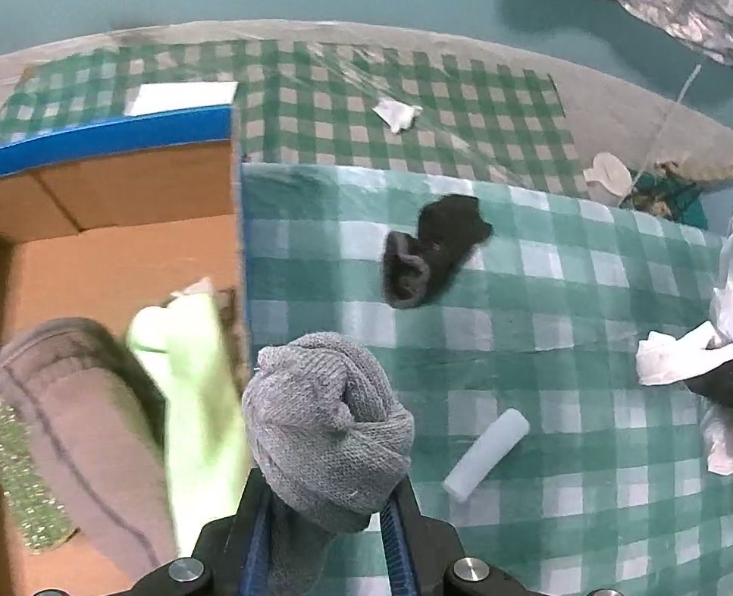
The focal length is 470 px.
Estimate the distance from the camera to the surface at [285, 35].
79.2 cm

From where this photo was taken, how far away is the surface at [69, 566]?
21.6 cm

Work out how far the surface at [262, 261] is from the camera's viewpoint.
30.6 cm

